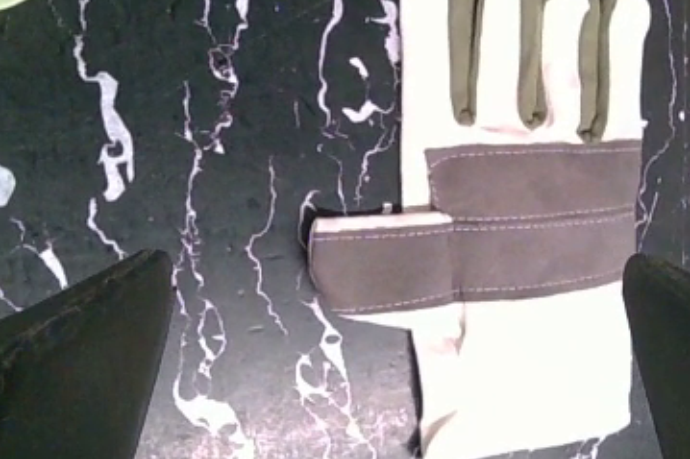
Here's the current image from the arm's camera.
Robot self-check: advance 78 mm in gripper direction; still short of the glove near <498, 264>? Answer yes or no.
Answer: Yes.
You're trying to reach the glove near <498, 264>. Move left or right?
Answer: Right.
